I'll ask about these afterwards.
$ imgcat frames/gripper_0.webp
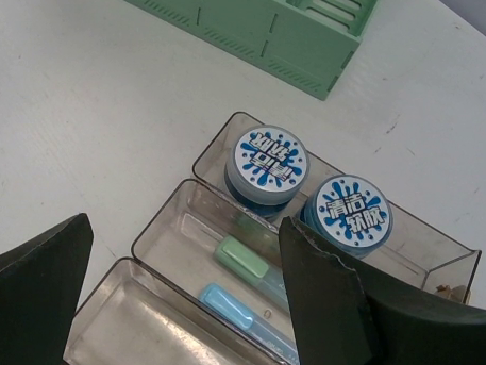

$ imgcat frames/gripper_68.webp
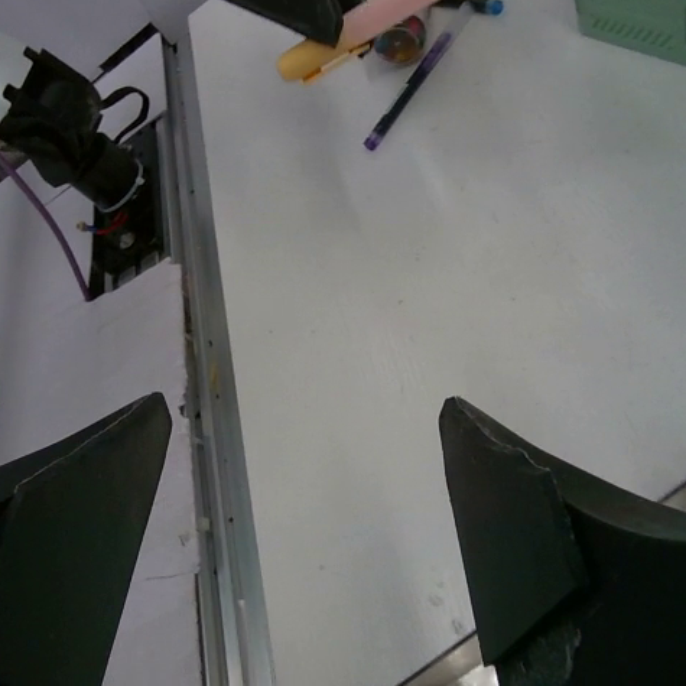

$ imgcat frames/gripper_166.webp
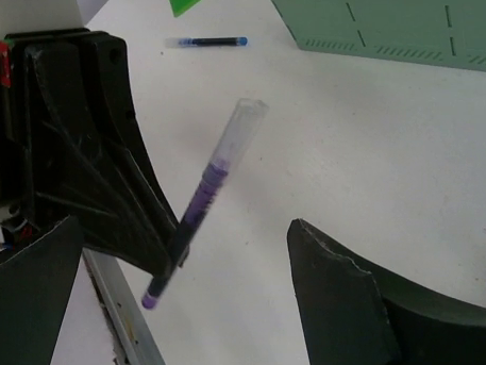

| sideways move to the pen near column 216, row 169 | right by 0.5 in |
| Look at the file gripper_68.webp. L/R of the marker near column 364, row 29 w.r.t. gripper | right |
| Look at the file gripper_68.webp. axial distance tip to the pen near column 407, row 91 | 13.9 in |
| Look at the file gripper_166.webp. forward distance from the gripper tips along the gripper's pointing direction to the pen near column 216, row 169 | 1.2 in |
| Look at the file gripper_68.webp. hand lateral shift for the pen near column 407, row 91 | right by 2.6 in |
